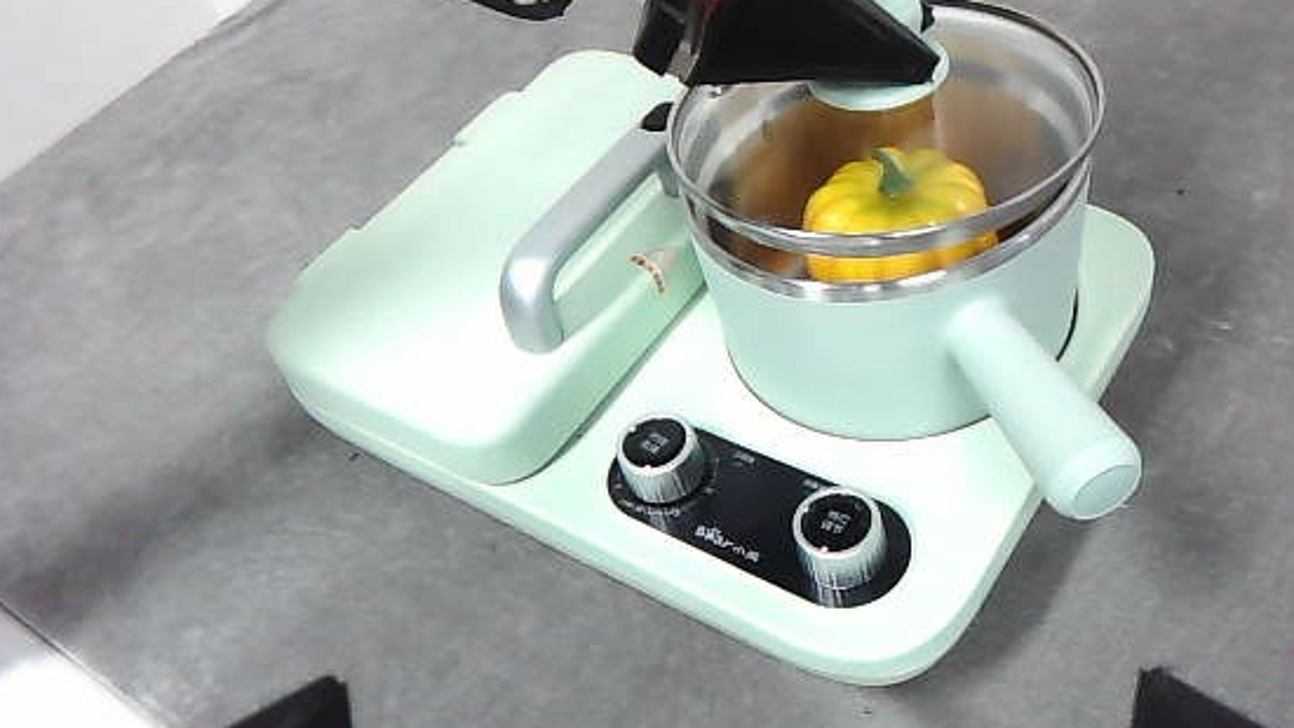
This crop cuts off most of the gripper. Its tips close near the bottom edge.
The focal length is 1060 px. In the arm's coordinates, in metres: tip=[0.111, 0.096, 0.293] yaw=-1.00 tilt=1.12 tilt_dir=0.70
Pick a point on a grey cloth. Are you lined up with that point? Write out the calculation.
Grey cloth: pixel (1285, 578)
Where the gripper would land, going straight down: below the picture
Offset right in the picture ≈ 0.153 m
Offset up in the picture ≈ 0.186 m
Picture right, in the arm's axes = (cos(yaw), sin(yaw)) = (cos(-1.00), sin(-1.00)) = (0.540, -0.841)
Picture up, in the arm's axes = (-sin(yaw), cos(yaw)) = (0.841, 0.540)
Move = offset right × picture right + offset up × picture up = 0.153 × (0.540, -0.841) + 0.186 × (0.841, 0.540) = (0.239, -0.028) m
Target = tip + move = (0.111, 0.096) + (0.239, -0.028) = (0.350, 0.068) m
Distance to move = √(0.239² + (-0.028)²) = 0.241 m
Lined up (within 0.02 m)? 0.241 ≥ 0.02, so no
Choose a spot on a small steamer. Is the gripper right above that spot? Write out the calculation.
Small steamer: pixel (872, 365)
Where the gripper would land, going straight down: below the picture
Offset right in the picture ≈ 0.008 m
Offset up in the picture ≈ 0.227 m
Picture right, in the arm's axes = (cos(yaw), sin(yaw)) = (cos(-1.00), sin(-1.00)) = (0.540, -0.841)
Picture up, in the arm's axes = (-sin(yaw), cos(yaw)) = (0.841, 0.540)
Move = offset right × picture right + offset up × picture up = 0.008 × (0.540, -0.841) + 0.227 × (0.841, 0.540) = (0.195, 0.116) m
Target = tip + move = (0.111, 0.096) + (0.195, 0.116) = (0.306, 0.212) m
Distance to move = √(0.195² + 0.116²) = 0.227 m
Lined up (within 0.02 m)? 0.227 ≥ 0.02, so no
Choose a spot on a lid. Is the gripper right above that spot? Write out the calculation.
Lid: pixel (1006, 71)
Where the gripper would land, going straight down: below the picture
Offset right in the picture ≈ 0.075 m
Offset up in the picture ≈ 0.331 m
Picture right, in the arm's axes = (cos(yaw), sin(yaw)) = (cos(-1.00), sin(-1.00)) = (0.540, -0.841)
Picture up, in the arm's axes = (-sin(yaw), cos(yaw)) = (0.841, 0.540)
Move = offset right × picture right + offset up × picture up = 0.075 × (0.540, -0.841) + 0.331 × (0.841, 0.540) = (0.319, 0.116) m
Target = tip + move = (0.111, 0.096) + (0.319, 0.116) = (0.430, 0.212) m
Distance to move = √(0.319² + 0.116²) = 0.339 m
Lined up (within 0.02 m)? 0.339 ≥ 0.02, so no
